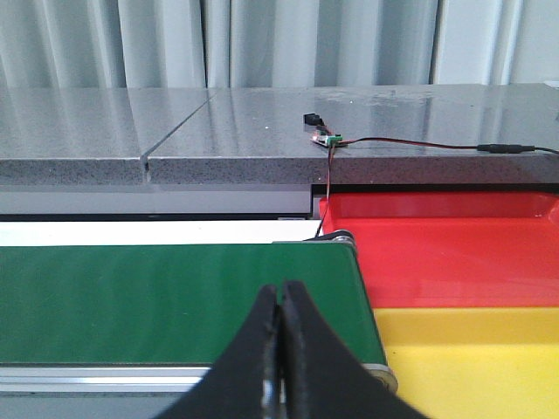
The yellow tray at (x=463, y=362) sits 29 cm from the gripper's fingertips.
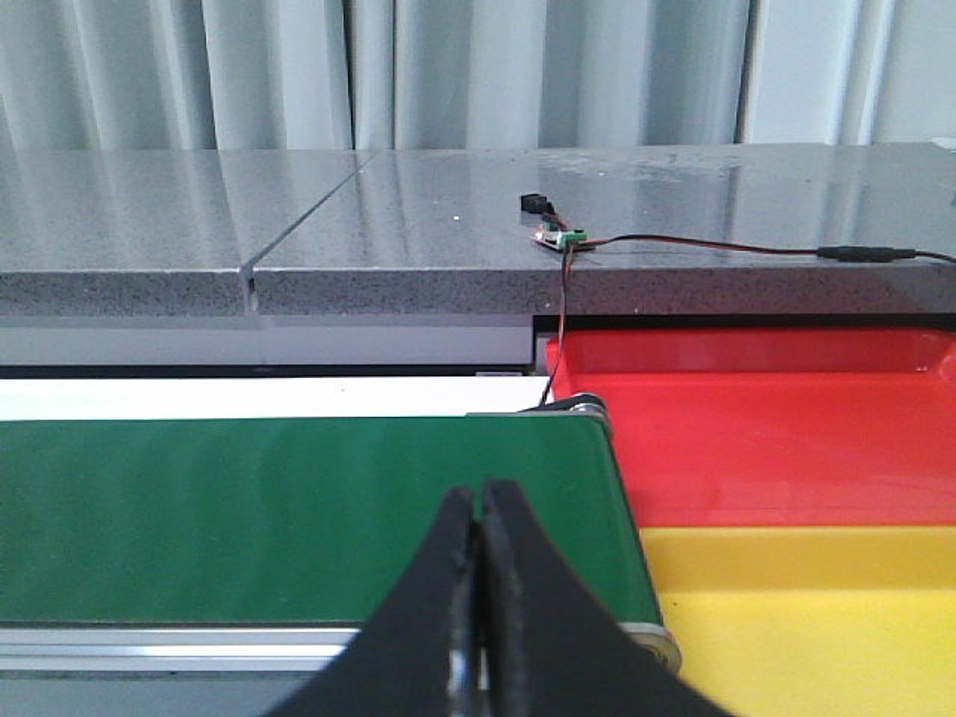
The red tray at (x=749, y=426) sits 45 cm from the gripper's fingertips.
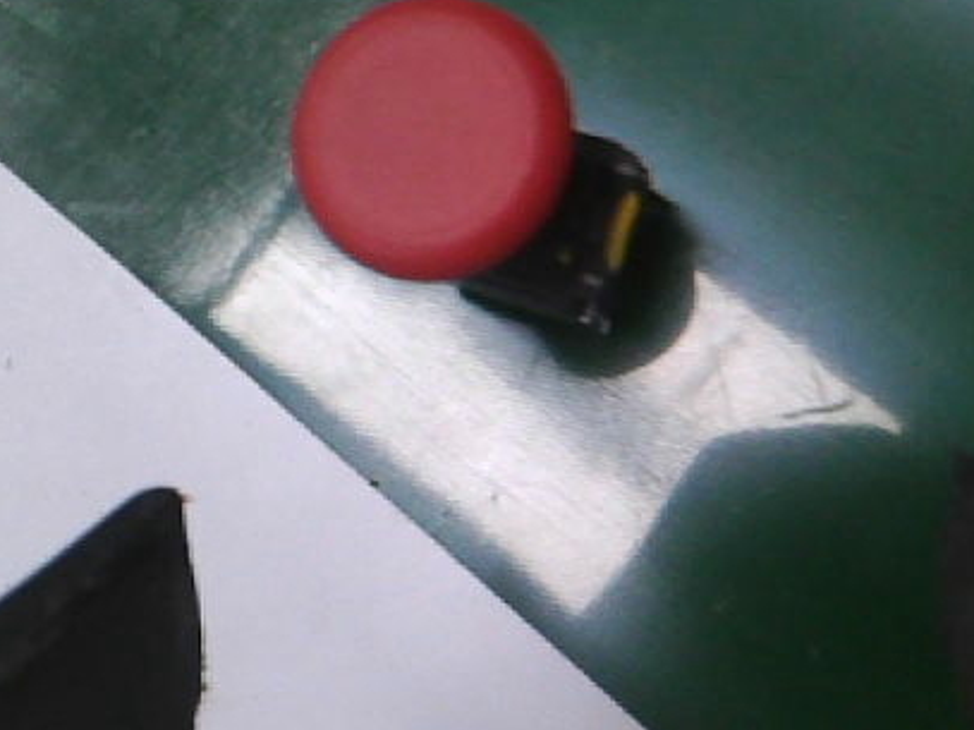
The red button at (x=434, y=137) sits 4 cm from the gripper's fingertips.
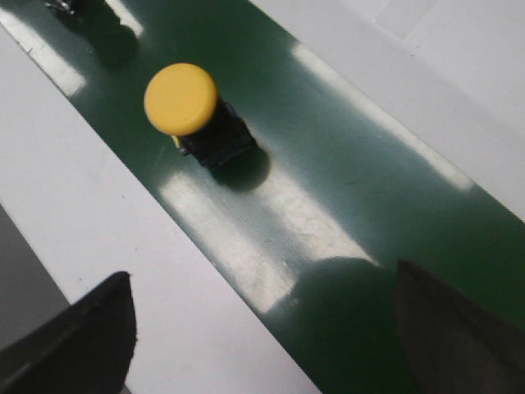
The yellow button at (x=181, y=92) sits 11 cm from the gripper's fingertips.
